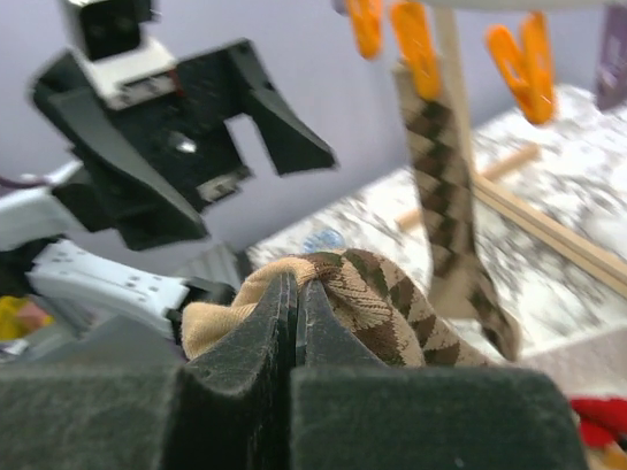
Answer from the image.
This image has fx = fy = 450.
In this image, the depth of the spot at <280, 107> is roughly 30.2 cm.
Ranking the spot at <444, 0> and the spot at <15, 160> by depth, the farther comes out as the spot at <15, 160>.
The distance from the spot at <375, 311> to the spot at <312, 86> is 67.4 cm.
From the camera's viewpoint, the farther of the spot at <375, 311> and the spot at <312, 86> is the spot at <312, 86>.
From the camera's viewpoint, the closer of the spot at <6, 148> and the spot at <12, 305> is the spot at <6, 148>.
The 3D distance between the spot at <15, 160> and the spot at <444, 0> comes to 68.4 cm.
The actual distance between the spot at <6, 148> and the spot at <12, 305> is close to 187.5 cm.
